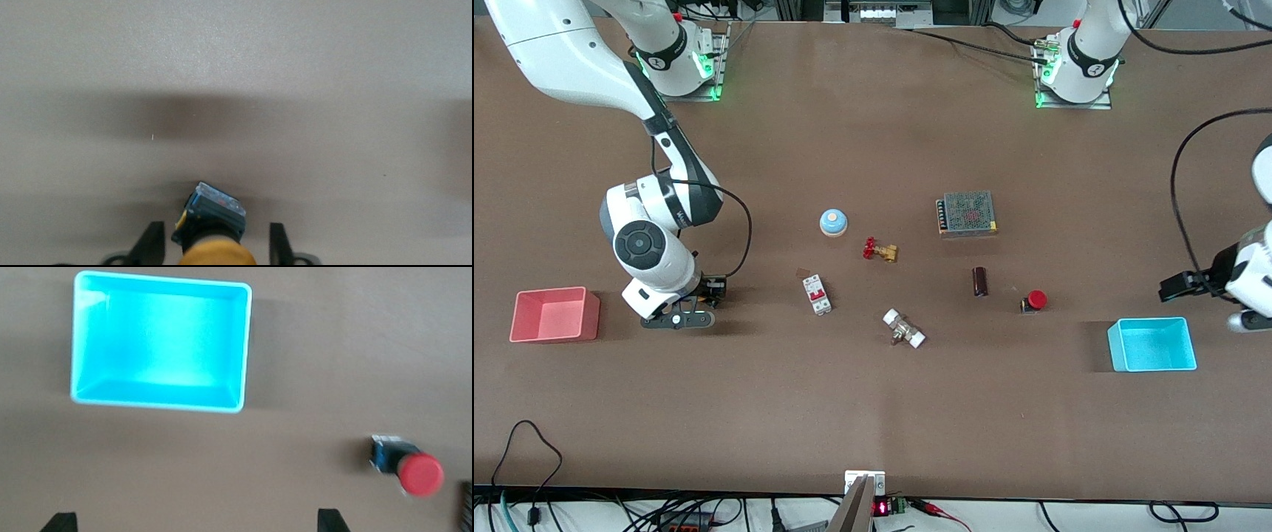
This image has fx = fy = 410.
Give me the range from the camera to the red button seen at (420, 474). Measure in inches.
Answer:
~14.0in.
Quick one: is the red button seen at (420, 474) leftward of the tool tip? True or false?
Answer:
False.
